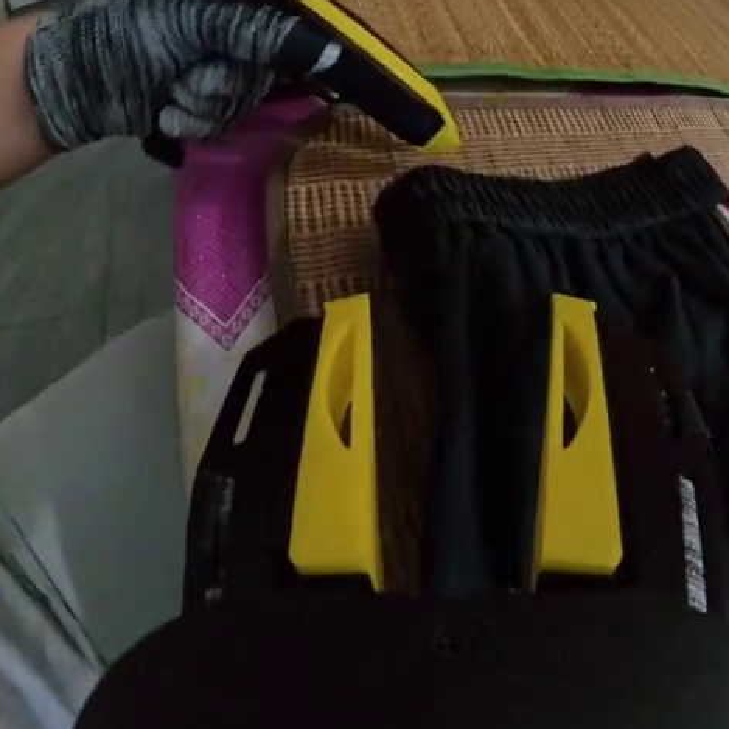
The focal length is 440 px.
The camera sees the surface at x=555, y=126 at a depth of 26.1cm.
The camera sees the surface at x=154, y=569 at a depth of 31.3cm.
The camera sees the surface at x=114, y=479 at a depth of 32.6cm.
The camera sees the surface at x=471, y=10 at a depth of 29.8cm.
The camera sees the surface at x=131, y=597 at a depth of 30.3cm.
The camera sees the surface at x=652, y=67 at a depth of 29.1cm.
